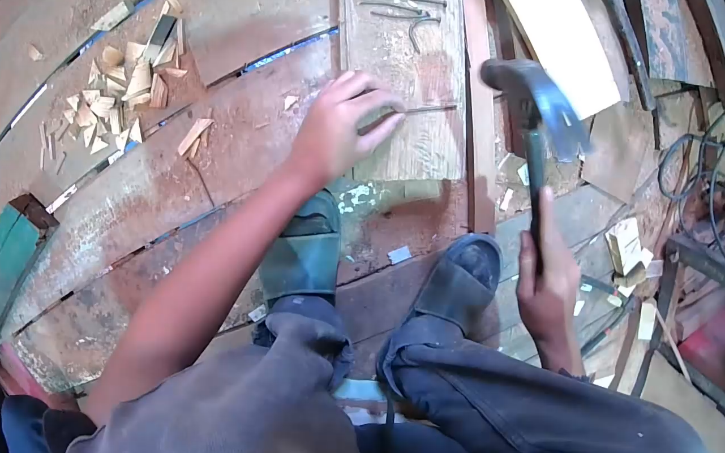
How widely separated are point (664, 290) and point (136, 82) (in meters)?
1.070

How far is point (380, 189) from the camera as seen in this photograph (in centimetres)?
46.4

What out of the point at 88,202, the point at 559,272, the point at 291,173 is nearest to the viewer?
the point at 559,272

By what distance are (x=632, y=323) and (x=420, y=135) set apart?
2.311 feet

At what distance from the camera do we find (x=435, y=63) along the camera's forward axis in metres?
0.357

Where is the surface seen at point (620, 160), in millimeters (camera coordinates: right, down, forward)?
(445, -121, 473)

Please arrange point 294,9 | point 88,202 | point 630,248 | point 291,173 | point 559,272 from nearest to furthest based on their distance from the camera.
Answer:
point 559,272, point 291,173, point 294,9, point 88,202, point 630,248

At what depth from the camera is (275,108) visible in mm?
415

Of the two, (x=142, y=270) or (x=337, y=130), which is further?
(x=142, y=270)

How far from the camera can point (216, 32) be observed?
37.5cm

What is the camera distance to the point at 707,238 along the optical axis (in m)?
0.498

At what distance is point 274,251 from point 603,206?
548mm

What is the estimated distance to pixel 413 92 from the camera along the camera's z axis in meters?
0.365

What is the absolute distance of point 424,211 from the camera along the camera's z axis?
0.482 m

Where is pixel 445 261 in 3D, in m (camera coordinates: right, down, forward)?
(0.118, 0.049, 0.482)

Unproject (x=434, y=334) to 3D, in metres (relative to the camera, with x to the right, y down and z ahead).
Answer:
(0.091, 0.138, 0.419)

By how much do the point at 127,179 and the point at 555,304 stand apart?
1.856 ft

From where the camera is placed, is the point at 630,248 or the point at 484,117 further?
the point at 630,248

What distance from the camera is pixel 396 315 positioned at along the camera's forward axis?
53.2 cm

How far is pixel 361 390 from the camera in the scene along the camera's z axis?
55.2cm

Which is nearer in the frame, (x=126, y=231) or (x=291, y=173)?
(x=291, y=173)

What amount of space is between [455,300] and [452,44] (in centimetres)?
33.4

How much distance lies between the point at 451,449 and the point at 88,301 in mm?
627
